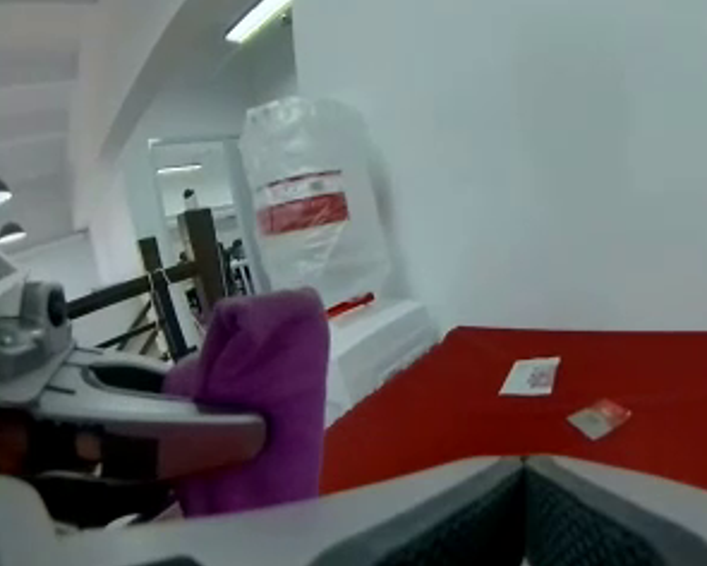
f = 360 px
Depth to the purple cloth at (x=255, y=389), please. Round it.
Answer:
From where the picture was taken, the purple cloth at (x=255, y=389) is about 18 cm away.
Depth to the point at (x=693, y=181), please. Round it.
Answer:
From where the picture was taken, the point at (x=693, y=181) is about 40 cm away.
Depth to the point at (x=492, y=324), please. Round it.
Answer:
From where the picture was taken, the point at (x=492, y=324) is about 80 cm away.
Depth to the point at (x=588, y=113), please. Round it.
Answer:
From where the picture was taken, the point at (x=588, y=113) is about 52 cm away.
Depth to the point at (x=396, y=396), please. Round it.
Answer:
From where the picture was taken, the point at (x=396, y=396) is about 65 cm away.
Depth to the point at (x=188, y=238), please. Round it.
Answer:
From where the picture was taken, the point at (x=188, y=238) is about 210 cm away.
